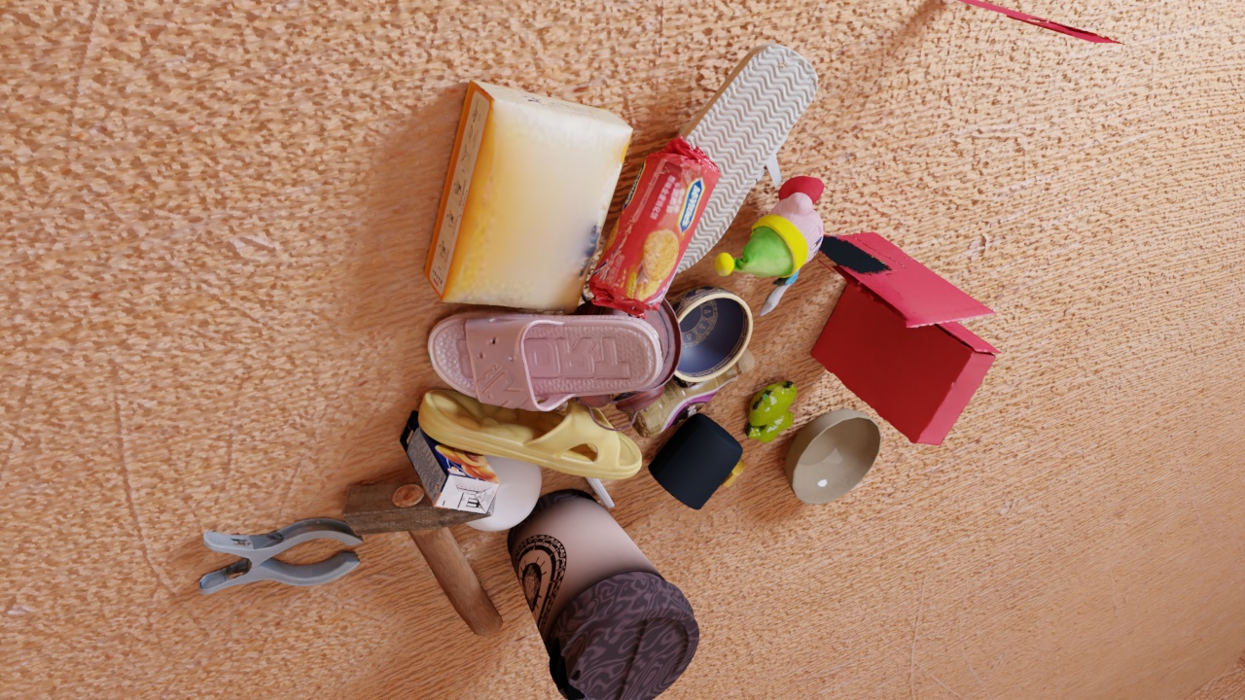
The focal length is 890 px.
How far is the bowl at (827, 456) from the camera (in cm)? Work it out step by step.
Endpoints: (786, 454), (877, 454)
True size ≈ 12.8 cm
Size in pixels = 877 − 786 = 91 px
Distance from the camera = focal length × true size ÷ size in pixels = 890 × 12.8 ÷ 91 = 125.2 cm
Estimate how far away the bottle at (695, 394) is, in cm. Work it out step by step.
Endpoints: (634, 428), (751, 352)
True size ≈ 16.7 cm
Size in pixels = √((751 − 634)² + (428 − 352)²) = 140 px
Distance from the camera = focal length × true size ÷ size in pixels = 890 × 16.7 ÷ 140 = 106.2 cm
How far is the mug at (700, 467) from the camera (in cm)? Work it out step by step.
Endpoints: (724, 429), (668, 492)
True size ≈ 10.7 cm
Size in pixels = √((724 − 668)² + (492 − 429)²) = 84 px
Distance from the camera = focal length × true size ÷ size in pixels = 890 × 10.7 ÷ 84 = 113.4 cm
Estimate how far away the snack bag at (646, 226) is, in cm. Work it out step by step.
Endpoints: (685, 139), (606, 308)
True size ≈ 18.0 cm
Size in pixels = √((685 − 606)² + (308 − 139)²) = 187 px
Distance from the camera = focal length × true size ÷ size in pixels = 890 × 18.0 ÷ 187 = 85.7 cm
